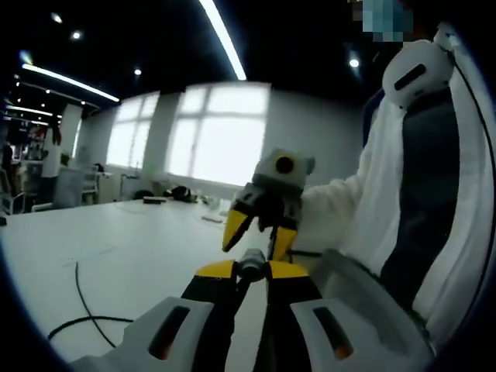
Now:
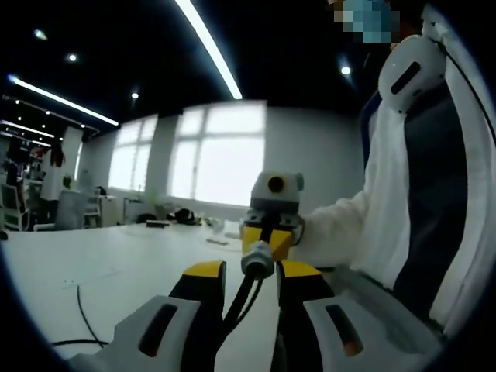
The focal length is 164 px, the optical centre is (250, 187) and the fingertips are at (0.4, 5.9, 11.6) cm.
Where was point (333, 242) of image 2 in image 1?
[325, 222]
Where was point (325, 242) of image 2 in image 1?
[317, 221]
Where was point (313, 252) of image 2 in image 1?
[305, 230]
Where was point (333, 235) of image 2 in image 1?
[325, 215]
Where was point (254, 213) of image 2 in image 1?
[250, 191]
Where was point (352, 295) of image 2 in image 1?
[339, 279]
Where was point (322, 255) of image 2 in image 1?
[313, 234]
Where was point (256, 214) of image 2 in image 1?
[253, 191]
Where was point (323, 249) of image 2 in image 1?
[315, 229]
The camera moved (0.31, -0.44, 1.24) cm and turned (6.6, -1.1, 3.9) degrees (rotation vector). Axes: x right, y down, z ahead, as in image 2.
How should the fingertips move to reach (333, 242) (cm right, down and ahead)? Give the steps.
Same point in image 1: (325, 222)
Lens distortion: too large to triangulate
Depth by eye ≈ 29.5 cm
Right of the camera ≈ 17.3 cm
Down from the camera ≈ 11.6 cm
From the fingertips = (right, down, depth) - fingertips = (17.3, 11.6, 29.5) - (0.4, 5.9, 11.6) = (16.9, 5.7, 17.9) cm
Between the fingers? no
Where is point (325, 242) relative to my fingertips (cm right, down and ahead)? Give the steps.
Same point in image 1: (317, 221)
Lens distortion: too large to triangulate
Depth by eye ≈ 29.9 cm
Right of the camera ≈ 15.4 cm
Down from the camera ≈ 11.3 cm
From the fingertips = (right, down, depth) - fingertips = (15.4, 11.3, 29.9) - (0.4, 5.9, 11.6) = (15.0, 5.4, 18.3) cm
Between the fingers? no
